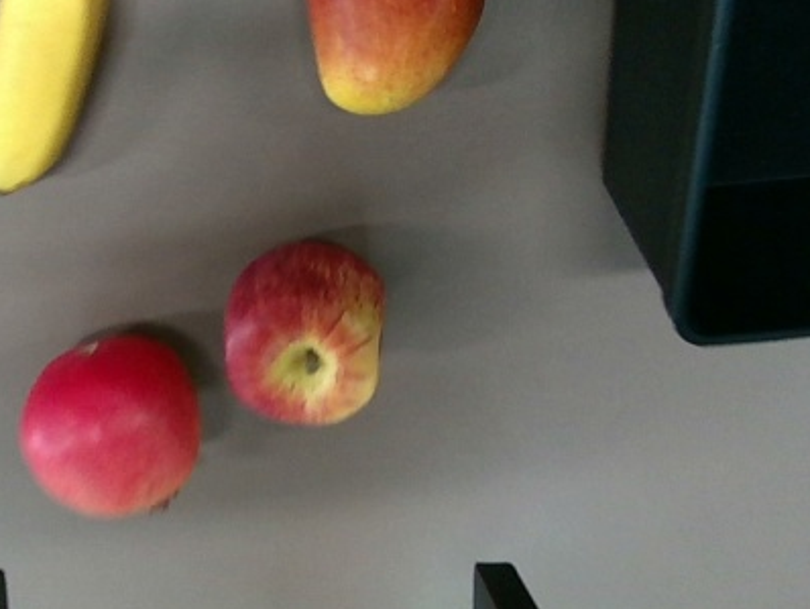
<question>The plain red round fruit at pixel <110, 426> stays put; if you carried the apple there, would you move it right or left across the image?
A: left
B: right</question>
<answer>A: left</answer>
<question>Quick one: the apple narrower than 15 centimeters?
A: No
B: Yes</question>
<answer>B: Yes</answer>
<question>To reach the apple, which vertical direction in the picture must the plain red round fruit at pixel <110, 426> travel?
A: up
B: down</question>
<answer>A: up</answer>
